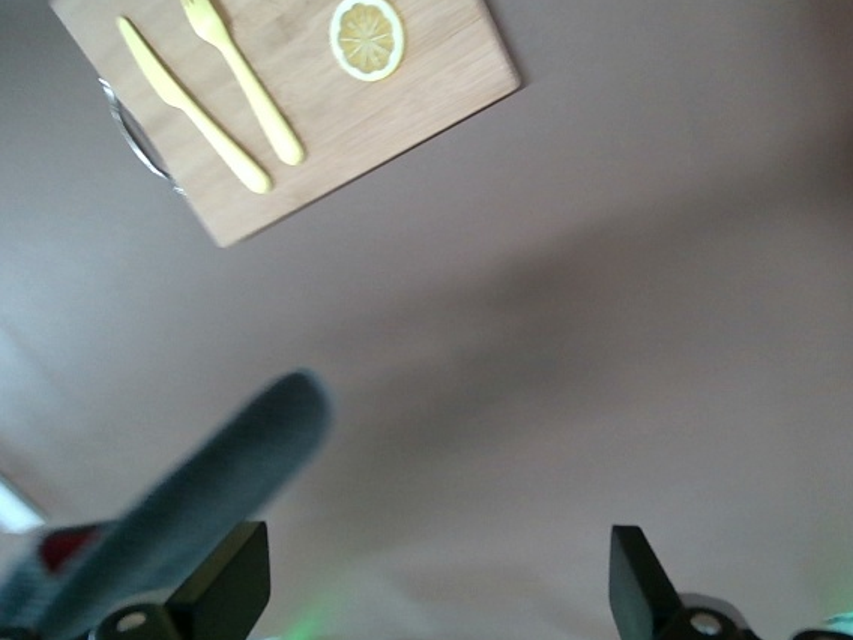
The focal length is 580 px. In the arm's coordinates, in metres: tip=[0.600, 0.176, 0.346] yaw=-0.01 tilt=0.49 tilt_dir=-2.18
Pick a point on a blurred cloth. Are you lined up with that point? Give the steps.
Blurred cloth: at (197, 504)
Going straight down, the gripper lands at: (591, 192)
Offset right in the image ≈ -0.161 m
Offset up in the image ≈ -0.095 m
Image right, in the arm's axes = (cos(yaw), sin(yaw)) = (cos(-0.01), sin(-0.01)) = (1.000, -0.010)
Image up, in the arm's axes = (-sin(yaw), cos(yaw)) = (0.010, 1.000)
Move = offset right * image right + offset up * image up = -0.161 * (1.000, -0.010) + (-0.095) * (0.010, 1.000) = (-0.162, -0.093) m
Target = tip + move = (0.600, 0.176) + (-0.162, -0.093) = (0.438, 0.083) m
Length of the move = sqrt((-0.162)^2 + (-0.093)^2) = 0.187 m
Lined up (within 0.02 m)? 0.187 >= 0.02, so no
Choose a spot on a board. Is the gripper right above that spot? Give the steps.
Board: at (299, 99)
Going straight down, the gripper lands at: (591, 192)
Offset right in the image ≈ -0.239 m
Offset up in the image ≈ 0.063 m
Image right, in the arm's axes = (cos(yaw), sin(yaw)) = (cos(-0.01), sin(-0.01)) = (1.000, -0.010)
Image up, in the arm's axes = (-sin(yaw), cos(yaw)) = (0.010, 1.000)
Move = offset right * image right + offset up * image up = -0.239 * (1.000, -0.010) + 0.063 * (0.010, 1.000) = (-0.238, 0.065) m
Target = tip + move = (0.600, 0.176) + (-0.238, 0.065) = (0.362, 0.241) m
Length of the move = sqrt((-0.238)^2 + 0.065^2) = 0.247 m
Lined up (within 0.02 m)? 0.247 >= 0.02, so no
